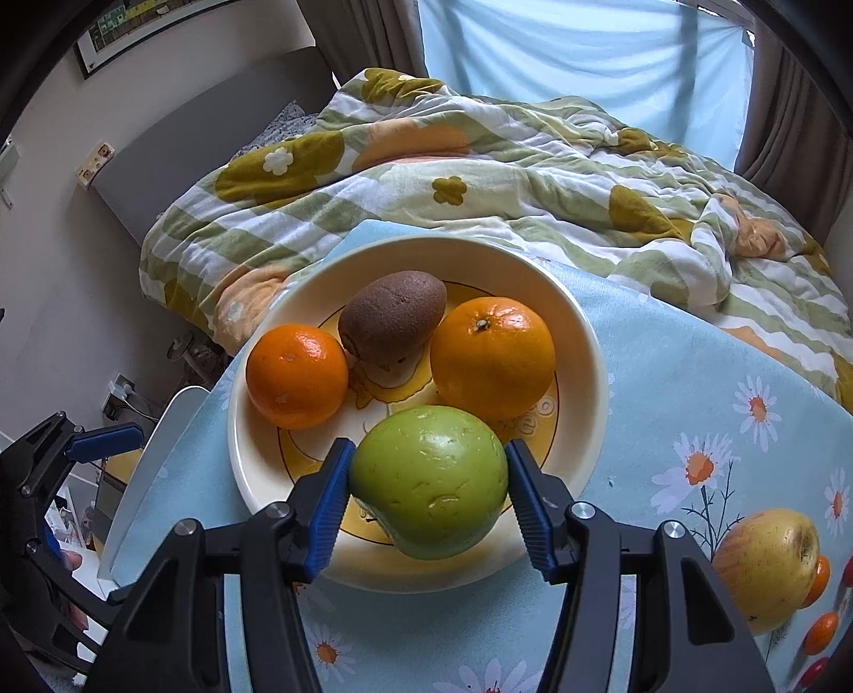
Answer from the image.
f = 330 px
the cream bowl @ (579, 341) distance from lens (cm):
14.9
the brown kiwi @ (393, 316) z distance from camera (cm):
16.6
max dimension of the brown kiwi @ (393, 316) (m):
0.065
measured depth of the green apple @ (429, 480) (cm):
8.9
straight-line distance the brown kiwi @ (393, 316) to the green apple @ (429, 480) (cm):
9.7
